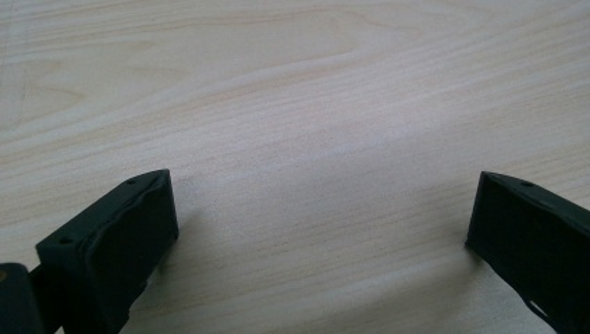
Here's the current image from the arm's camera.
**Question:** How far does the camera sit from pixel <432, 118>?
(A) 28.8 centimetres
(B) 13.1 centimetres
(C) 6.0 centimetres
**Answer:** B

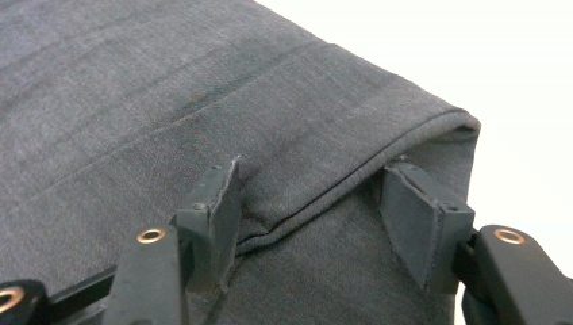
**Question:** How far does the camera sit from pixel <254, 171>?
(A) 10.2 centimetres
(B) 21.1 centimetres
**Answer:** A

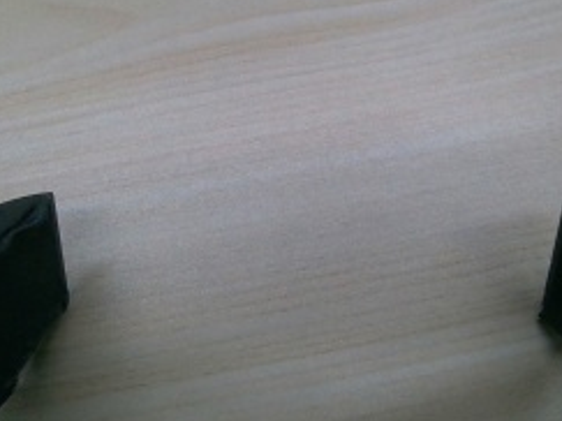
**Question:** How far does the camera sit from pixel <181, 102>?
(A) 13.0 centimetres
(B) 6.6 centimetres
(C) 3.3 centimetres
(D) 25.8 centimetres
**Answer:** A

